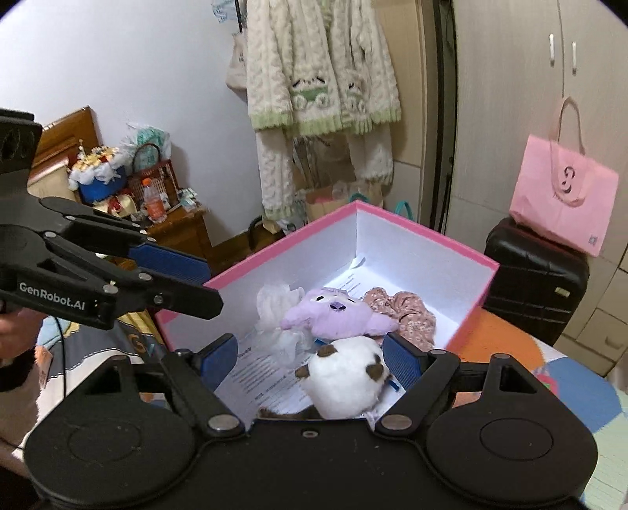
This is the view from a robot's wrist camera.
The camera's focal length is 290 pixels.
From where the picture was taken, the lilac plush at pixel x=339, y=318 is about 27 cm away.
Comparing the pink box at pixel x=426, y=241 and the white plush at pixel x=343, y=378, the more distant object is the pink box.
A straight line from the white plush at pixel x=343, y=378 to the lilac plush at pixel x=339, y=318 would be 6 cm long.
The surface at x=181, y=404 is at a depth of 7 cm.
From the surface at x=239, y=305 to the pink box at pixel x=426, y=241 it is 23 cm.
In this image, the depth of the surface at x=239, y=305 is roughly 32 cm.
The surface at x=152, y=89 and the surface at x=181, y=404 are 141 cm apart.
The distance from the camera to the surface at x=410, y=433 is 5 cm.
